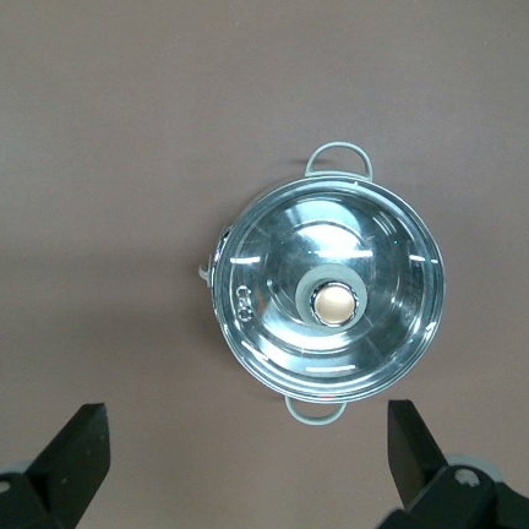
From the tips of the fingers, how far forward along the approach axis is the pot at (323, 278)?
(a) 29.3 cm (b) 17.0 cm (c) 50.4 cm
a
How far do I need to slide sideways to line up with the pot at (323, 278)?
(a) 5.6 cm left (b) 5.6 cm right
b
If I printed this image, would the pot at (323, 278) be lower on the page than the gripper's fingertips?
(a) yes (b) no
b
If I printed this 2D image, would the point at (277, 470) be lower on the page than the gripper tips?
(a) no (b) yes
b
